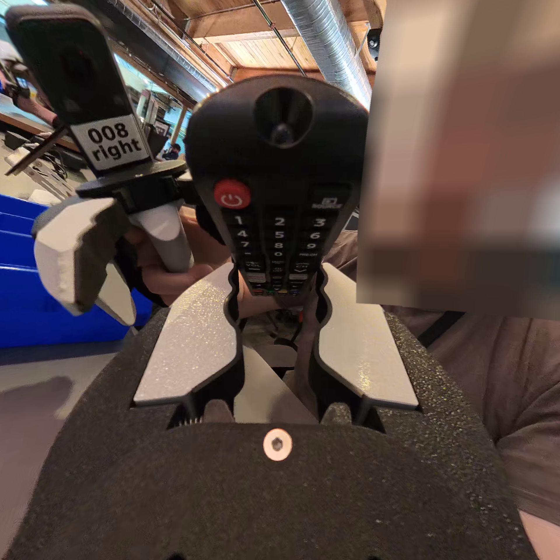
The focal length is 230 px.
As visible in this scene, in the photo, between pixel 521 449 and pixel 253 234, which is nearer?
pixel 253 234

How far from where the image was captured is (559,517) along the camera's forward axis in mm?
200

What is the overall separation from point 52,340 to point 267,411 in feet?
0.920

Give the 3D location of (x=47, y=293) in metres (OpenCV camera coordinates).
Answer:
(-0.234, 0.013, 0.237)

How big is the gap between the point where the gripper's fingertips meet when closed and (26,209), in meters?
0.429

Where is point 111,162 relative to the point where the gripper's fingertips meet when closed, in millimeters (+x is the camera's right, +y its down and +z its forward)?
(-123, -78, 28)

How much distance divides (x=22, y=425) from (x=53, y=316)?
103 mm

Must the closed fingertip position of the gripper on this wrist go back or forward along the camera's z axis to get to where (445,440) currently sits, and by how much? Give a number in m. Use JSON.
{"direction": "back", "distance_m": 0.090}

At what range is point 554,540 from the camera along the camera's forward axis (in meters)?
0.194

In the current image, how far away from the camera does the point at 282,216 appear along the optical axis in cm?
7.0

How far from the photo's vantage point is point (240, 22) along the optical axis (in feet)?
12.002

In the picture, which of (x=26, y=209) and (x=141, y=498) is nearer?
(x=141, y=498)

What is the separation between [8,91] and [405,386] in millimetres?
2193

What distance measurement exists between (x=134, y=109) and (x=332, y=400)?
0.215m

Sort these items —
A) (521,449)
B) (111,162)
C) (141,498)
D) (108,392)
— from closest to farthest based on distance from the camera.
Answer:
(141,498), (108,392), (111,162), (521,449)

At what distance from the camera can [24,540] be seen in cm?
4.0

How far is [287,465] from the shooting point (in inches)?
1.82

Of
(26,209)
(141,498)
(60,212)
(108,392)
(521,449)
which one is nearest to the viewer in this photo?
(141,498)

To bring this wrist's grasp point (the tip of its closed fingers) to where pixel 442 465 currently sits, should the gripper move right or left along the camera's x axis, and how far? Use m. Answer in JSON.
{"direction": "right", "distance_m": 0.036}

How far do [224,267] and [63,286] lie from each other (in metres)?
0.060

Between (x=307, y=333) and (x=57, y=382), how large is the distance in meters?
0.352

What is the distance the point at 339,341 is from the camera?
0.079 m

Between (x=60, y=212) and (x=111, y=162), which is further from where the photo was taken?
(x=111, y=162)

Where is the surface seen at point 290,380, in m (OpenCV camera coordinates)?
(0.029, 0.286, 0.666)

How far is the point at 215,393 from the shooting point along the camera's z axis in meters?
0.068

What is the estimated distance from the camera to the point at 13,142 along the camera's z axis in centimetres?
100.3

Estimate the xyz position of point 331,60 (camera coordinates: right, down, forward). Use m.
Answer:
(0.559, -2.368, 2.535)
